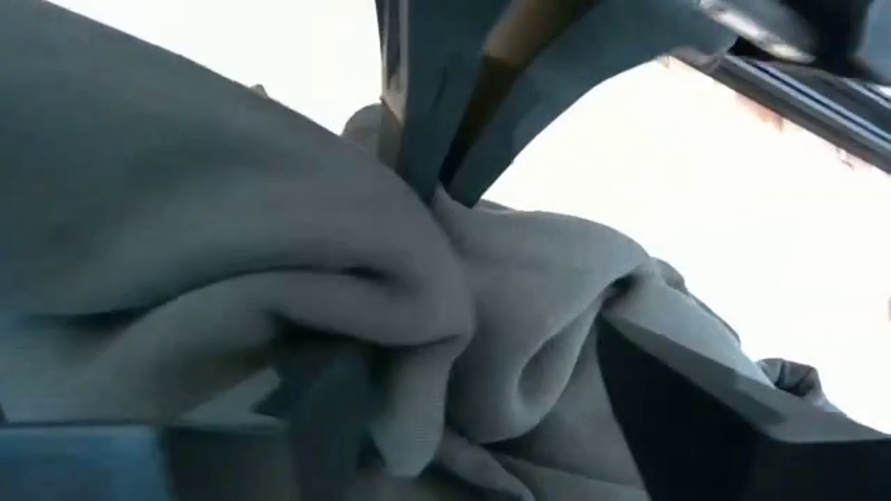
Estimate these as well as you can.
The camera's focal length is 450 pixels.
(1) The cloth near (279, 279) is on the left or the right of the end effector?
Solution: left
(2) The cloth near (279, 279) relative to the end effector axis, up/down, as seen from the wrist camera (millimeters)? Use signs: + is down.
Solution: -17
